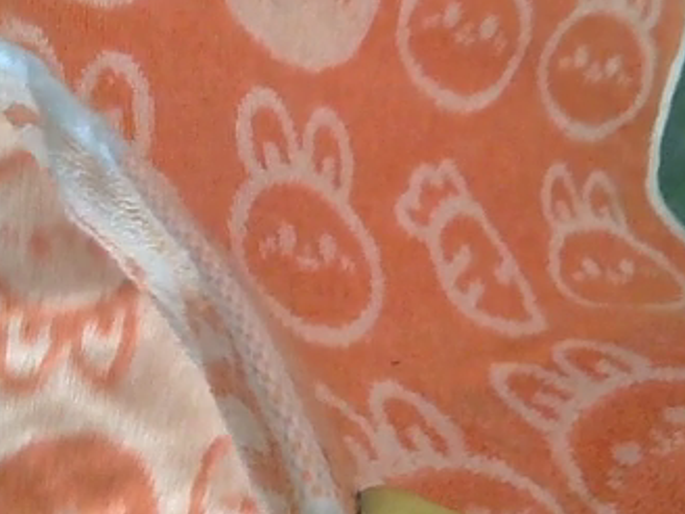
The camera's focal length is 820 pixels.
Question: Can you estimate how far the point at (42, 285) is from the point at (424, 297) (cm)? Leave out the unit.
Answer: 10.3

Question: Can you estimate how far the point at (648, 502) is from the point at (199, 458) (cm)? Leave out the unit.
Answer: 12.7

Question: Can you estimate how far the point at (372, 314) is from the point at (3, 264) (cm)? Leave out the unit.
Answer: 9.6

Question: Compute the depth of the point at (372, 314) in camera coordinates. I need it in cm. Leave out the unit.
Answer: 22.5

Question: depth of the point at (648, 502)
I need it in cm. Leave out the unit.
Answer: 15.5

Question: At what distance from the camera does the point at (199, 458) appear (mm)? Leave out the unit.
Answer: 235

